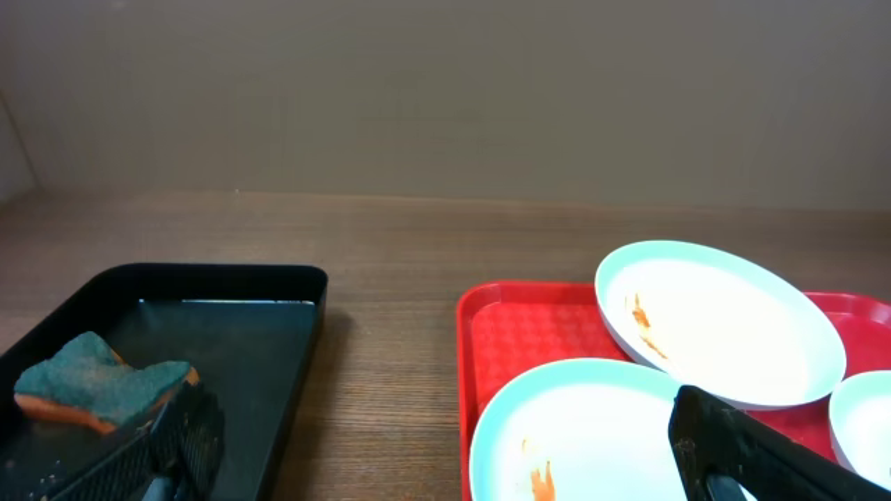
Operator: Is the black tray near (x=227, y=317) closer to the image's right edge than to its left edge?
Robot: no
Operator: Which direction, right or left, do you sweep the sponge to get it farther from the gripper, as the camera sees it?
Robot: left
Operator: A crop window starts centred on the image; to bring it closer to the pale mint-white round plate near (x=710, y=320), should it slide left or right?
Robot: right
